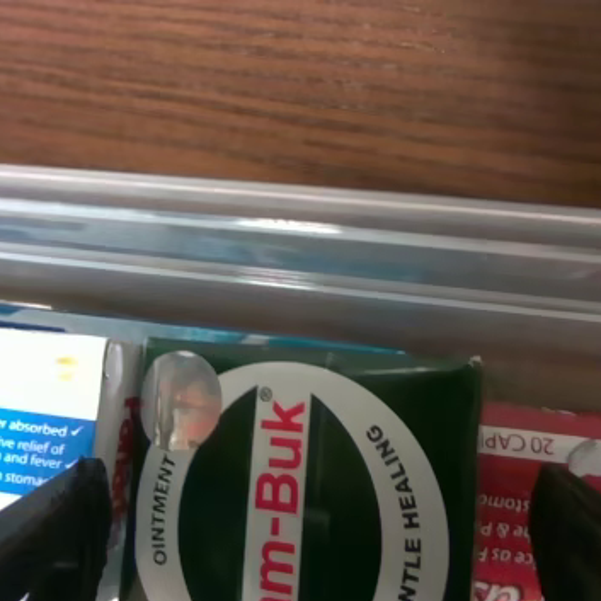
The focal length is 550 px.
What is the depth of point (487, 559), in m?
0.100
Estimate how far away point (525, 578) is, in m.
0.099
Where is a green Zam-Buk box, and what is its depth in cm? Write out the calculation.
Pixel: (307, 508)
Opposite edges: (138, 476), (473, 495)
Apparent size = √((473 − 138)² + (495 − 476)²) = 336 px
Actual size ≈ 5.5 cm
Depth = focal length × actual size ÷ apparent size = 550 × 5.5 ÷ 336 = 9.0 cm
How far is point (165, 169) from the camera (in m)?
0.172
